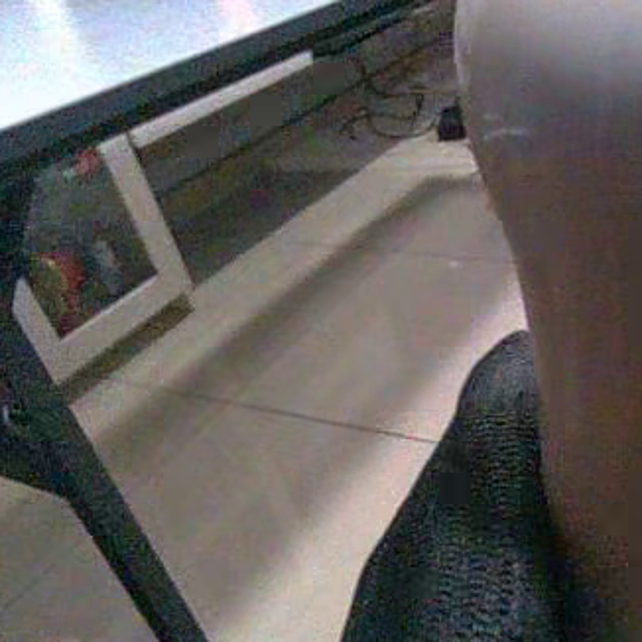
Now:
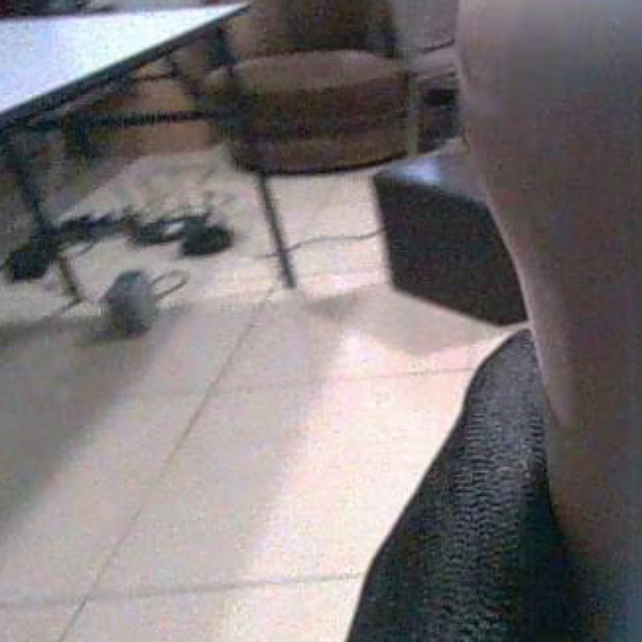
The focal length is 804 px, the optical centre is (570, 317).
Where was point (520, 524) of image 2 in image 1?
on the gripper
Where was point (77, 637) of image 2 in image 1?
hidden
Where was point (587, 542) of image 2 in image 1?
on the gripper
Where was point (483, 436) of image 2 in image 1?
on the gripper
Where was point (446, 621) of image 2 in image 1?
on the gripper
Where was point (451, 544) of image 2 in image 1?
on the gripper
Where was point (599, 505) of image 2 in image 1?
on the gripper
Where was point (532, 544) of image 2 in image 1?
on the gripper
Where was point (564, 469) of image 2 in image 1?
on the gripper
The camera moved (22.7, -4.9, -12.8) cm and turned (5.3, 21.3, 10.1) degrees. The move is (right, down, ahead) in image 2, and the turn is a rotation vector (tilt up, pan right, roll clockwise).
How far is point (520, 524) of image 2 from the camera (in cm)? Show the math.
Match in image 1: it moves with the camera, so can't triangulate
Estimated depth ~ 6.0 cm
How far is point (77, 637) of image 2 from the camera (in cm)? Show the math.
Match in image 1: hidden, so can't triangulate
Estimated depth ~ 101.1 cm
